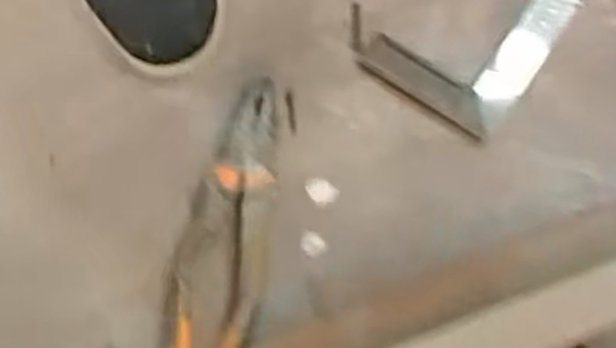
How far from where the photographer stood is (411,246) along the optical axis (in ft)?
2.04

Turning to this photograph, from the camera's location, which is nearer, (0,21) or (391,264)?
(391,264)

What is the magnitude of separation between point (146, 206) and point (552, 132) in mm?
278

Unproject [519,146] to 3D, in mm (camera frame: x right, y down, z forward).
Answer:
(141, -19, 641)

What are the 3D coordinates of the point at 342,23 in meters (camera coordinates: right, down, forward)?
(0.024, -0.107, 0.676)

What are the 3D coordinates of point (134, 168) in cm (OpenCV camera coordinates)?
(-11.9, -0.4, 65.8)

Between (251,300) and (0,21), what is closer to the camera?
(251,300)

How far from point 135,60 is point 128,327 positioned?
7.02 inches

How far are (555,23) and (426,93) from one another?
10.5cm

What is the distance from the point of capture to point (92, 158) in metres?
0.66

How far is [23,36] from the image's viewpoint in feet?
2.23

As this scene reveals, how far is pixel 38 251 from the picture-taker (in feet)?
2.11

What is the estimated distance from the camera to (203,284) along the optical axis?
0.62m

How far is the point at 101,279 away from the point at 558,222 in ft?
0.99

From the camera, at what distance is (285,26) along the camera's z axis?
0.68 meters

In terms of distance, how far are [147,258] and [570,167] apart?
28.7cm

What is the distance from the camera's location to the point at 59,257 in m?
0.64

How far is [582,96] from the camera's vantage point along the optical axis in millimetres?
656

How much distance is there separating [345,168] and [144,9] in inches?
6.75

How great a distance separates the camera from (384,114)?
2.165 ft
